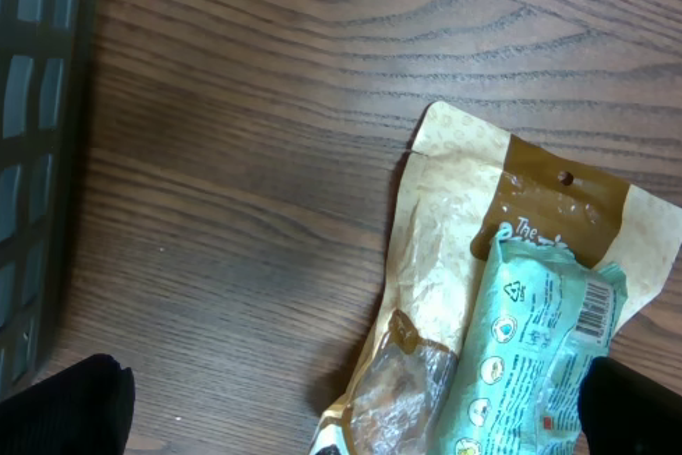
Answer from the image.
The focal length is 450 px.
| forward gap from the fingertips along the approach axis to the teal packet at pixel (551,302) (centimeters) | 9.7 |
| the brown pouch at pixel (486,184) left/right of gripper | right |
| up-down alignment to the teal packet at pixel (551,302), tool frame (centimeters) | 5.0 down |
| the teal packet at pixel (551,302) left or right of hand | right |
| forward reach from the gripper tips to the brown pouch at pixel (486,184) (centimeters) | 12.8 |
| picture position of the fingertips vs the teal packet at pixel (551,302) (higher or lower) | lower |
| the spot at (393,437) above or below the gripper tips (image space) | below |
